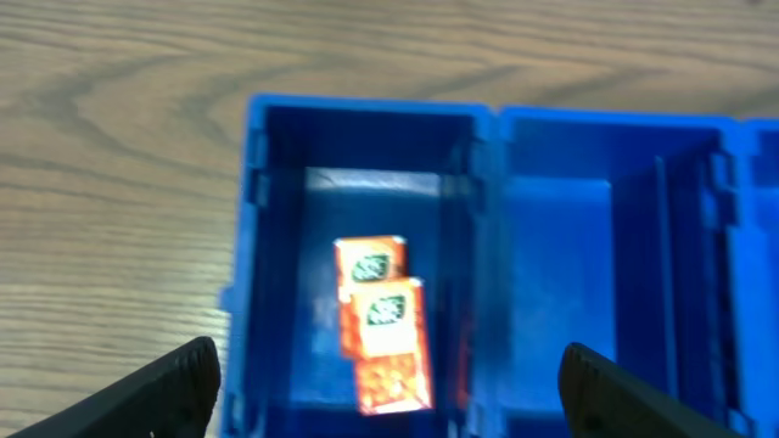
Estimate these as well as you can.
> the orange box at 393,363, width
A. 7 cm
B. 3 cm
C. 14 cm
B. 3 cm
